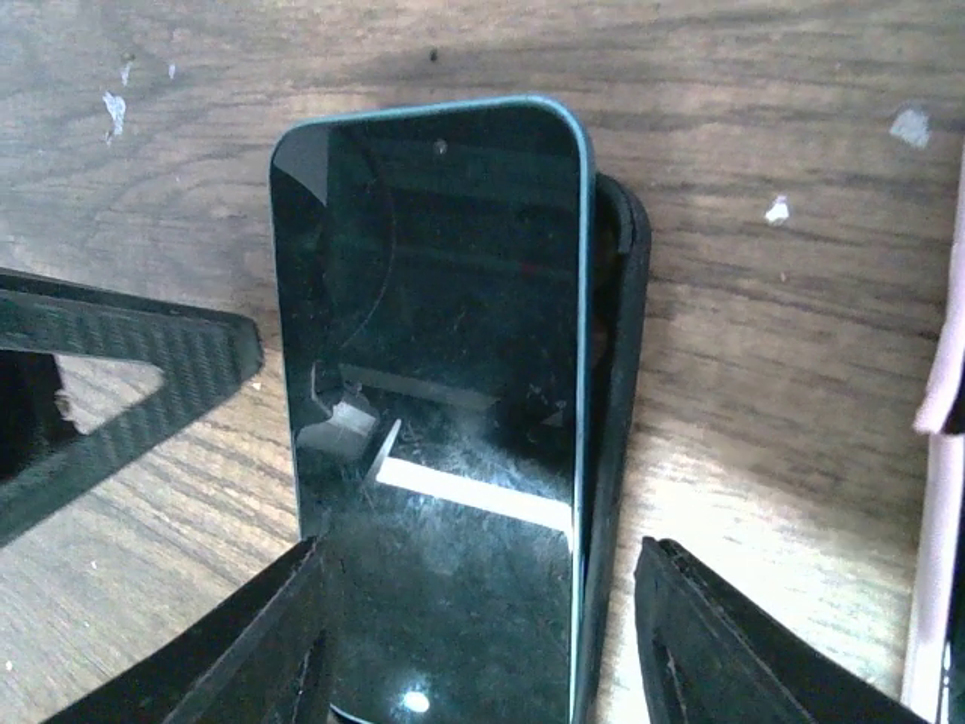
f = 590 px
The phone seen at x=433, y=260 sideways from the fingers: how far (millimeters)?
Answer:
11 millimeters to the left
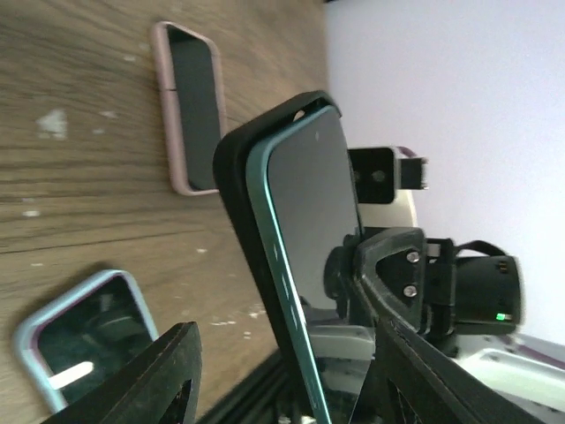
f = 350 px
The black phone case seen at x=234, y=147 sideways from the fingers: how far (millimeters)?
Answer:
17 millimeters to the left
